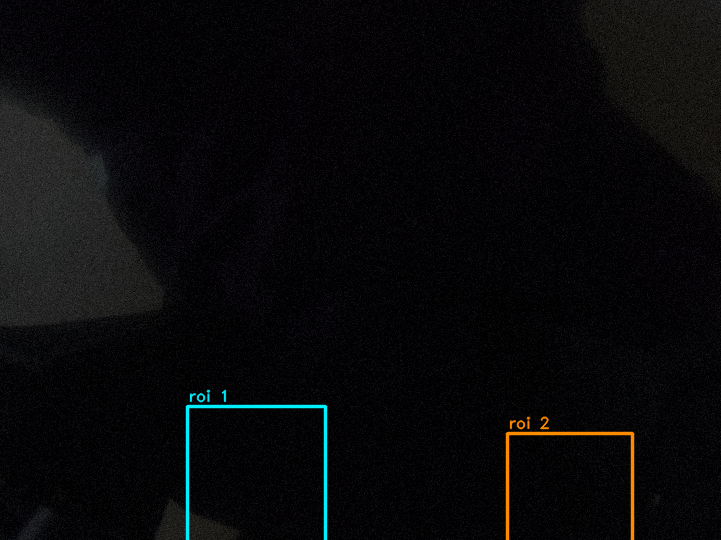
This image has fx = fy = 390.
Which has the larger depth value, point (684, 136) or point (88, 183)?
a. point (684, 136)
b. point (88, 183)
b
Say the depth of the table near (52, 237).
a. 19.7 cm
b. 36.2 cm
a
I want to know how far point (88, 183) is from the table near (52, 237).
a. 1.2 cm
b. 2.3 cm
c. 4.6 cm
c
